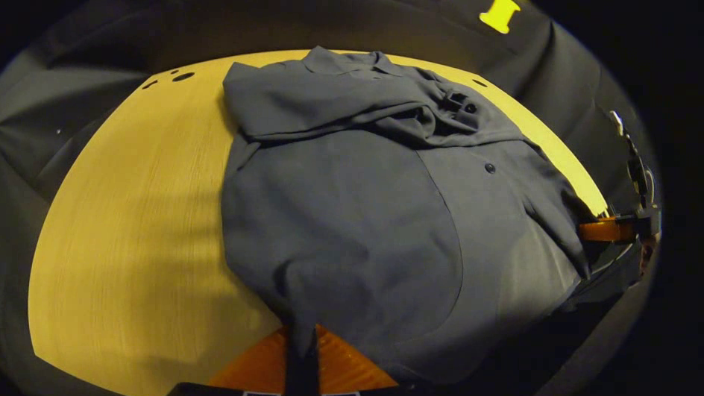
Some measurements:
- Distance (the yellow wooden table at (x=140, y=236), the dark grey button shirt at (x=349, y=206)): 178 millimetres.
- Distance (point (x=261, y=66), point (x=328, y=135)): 358 millimetres.
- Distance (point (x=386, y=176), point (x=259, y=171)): 110 millimetres.
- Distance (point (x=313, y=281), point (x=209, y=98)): 350 millimetres.
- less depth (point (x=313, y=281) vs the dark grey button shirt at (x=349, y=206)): Point (x=313, y=281).
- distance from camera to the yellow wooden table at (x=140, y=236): 140 millimetres.
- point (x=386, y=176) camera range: 210 millimetres.
